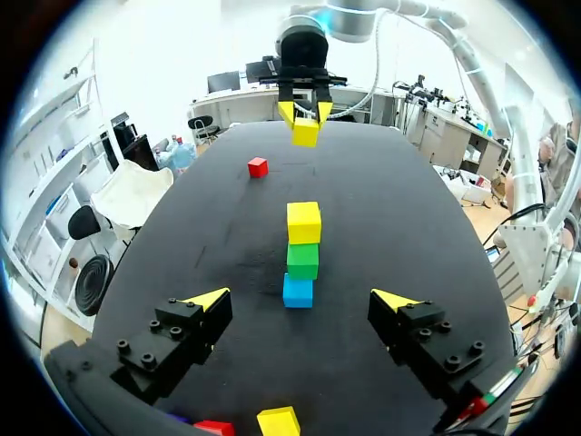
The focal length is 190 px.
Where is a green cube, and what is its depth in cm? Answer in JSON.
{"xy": [301, 256], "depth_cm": 18.5}
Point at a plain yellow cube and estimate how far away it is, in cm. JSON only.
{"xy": [303, 215], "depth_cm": 18.2}
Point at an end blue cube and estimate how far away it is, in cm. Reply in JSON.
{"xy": [297, 291], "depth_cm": 18.8}
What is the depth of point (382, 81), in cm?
203.5
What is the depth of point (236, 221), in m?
0.304
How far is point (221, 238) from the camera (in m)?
0.278
